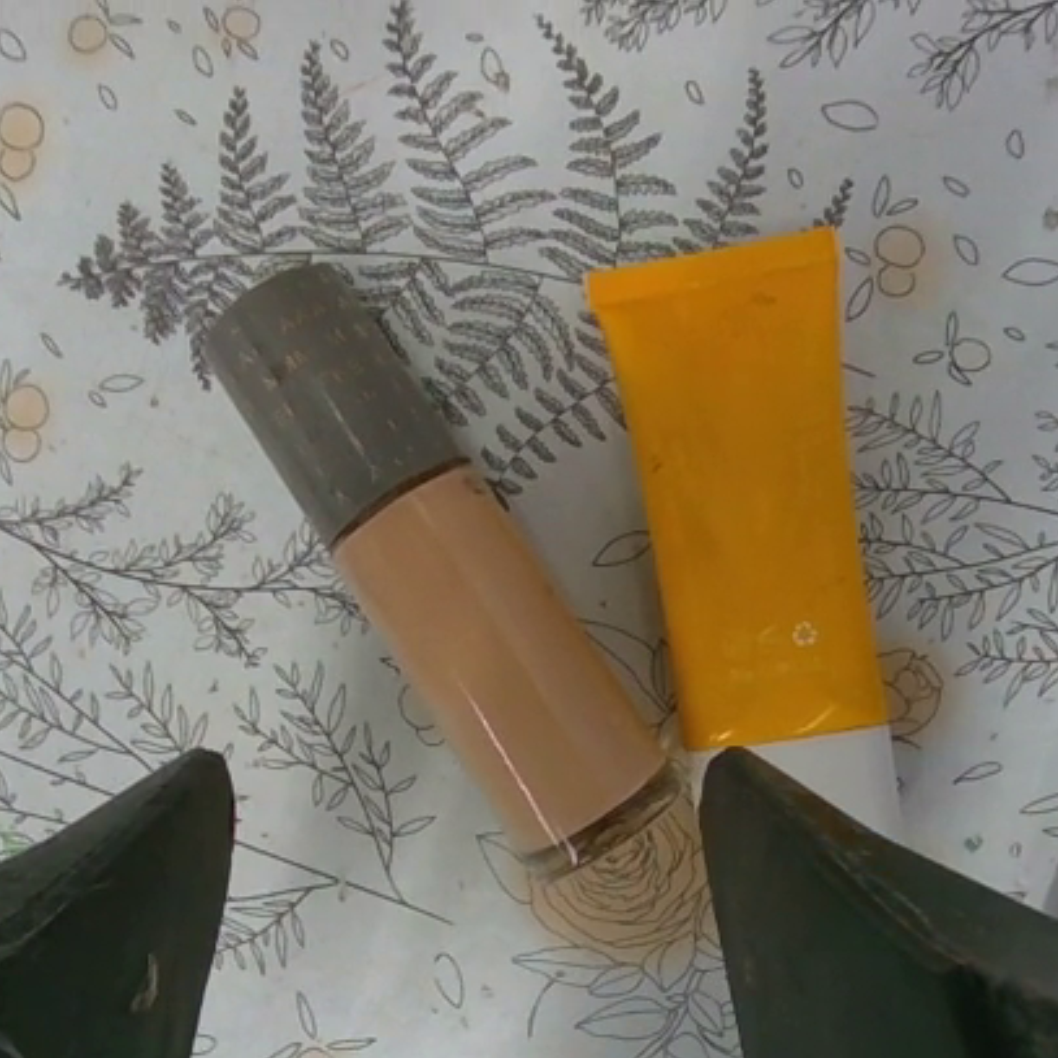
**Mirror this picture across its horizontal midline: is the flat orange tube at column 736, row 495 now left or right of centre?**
Right.

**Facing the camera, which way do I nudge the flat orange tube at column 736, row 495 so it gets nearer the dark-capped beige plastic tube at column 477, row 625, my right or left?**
Right.

